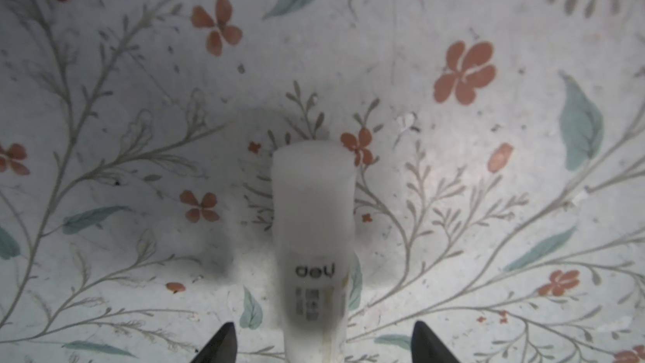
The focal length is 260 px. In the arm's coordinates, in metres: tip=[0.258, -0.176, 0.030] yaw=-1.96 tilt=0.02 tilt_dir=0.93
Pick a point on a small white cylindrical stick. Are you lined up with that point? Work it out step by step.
Small white cylindrical stick: at (313, 245)
Spot straight below the gripper: (320, 339)
Offset right in the image ~ -0.001 m
Offset up in the image ~ 0.043 m
Image right, in the arm's axes = (cos(yaw), sin(yaw)) = (cos(-1.96), sin(-1.96)) = (-0.379, -0.925)
Image up, in the arm's axes = (-sin(yaw), cos(yaw)) = (0.925, -0.379)
Move = offset right * image right + offset up * image up = -0.001 * (-0.379, -0.925) + 0.043 * (0.925, -0.379) = (0.040, -0.015) m
Target = tip + move = (0.258, -0.176) + (0.040, -0.015) = (0.298, -0.191) m
Length of the move = sqrt(0.040**2 + (-0.015)**2) = 0.043 m
Lined up (within 0.02 m)? 0.043 >= 0.02, so no
